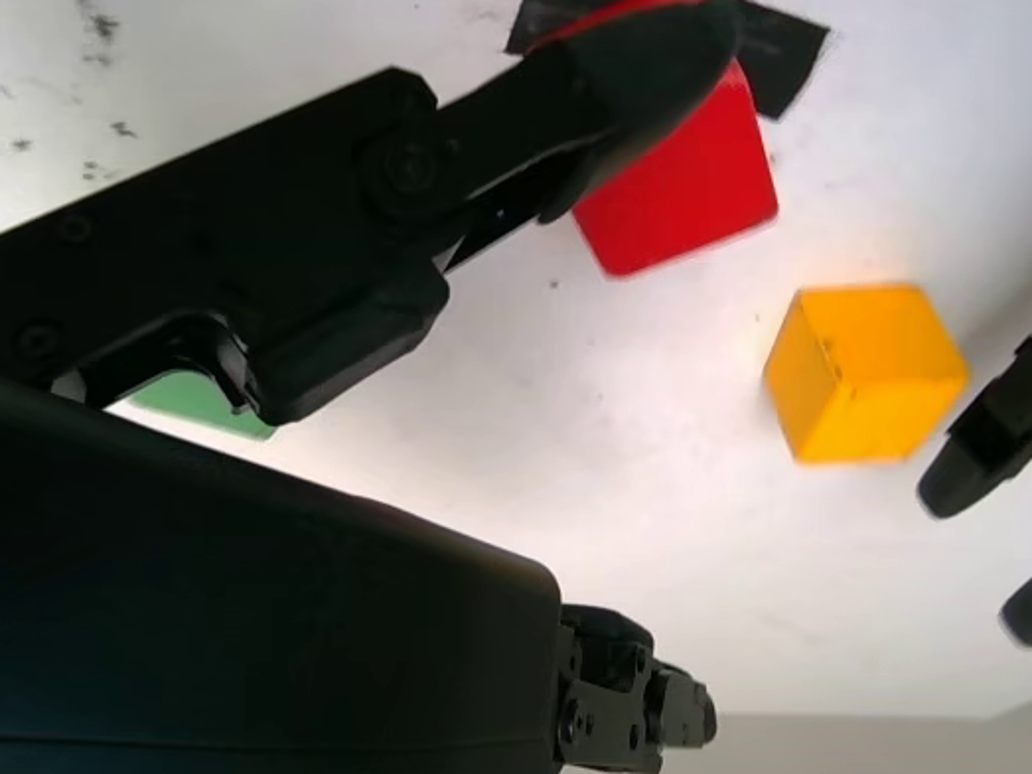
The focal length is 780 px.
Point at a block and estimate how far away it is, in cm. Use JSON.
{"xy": [865, 376], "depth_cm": 26.0}
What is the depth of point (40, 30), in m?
0.198
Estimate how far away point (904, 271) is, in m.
0.289
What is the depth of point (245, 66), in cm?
20.9
